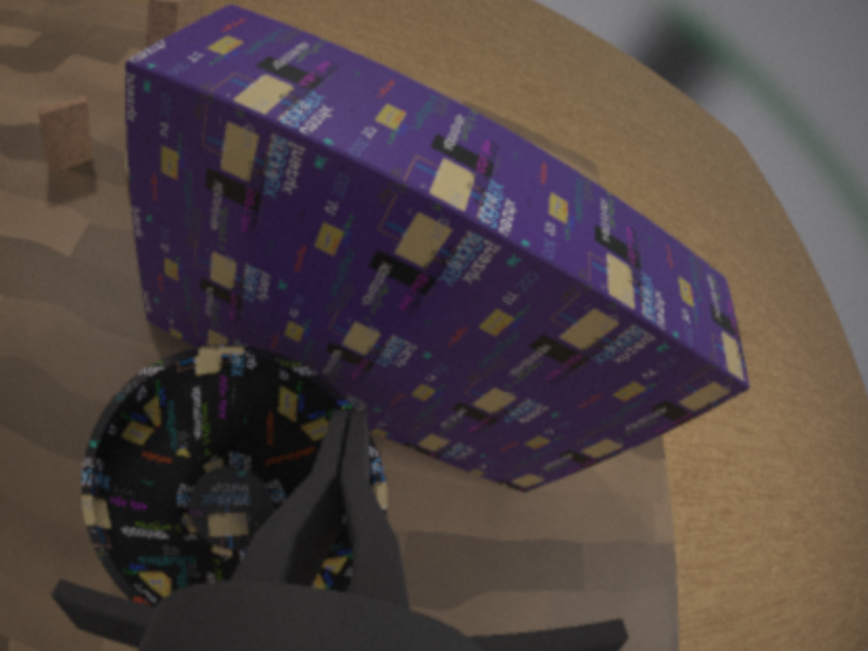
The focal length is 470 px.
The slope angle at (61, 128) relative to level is 90 deg.
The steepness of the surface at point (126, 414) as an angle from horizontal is 70 deg.
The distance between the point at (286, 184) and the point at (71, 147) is 23 centimetres.
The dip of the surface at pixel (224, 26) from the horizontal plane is 0 deg.
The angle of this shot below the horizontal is 50 deg.
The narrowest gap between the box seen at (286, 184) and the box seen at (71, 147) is 11 centimetres.
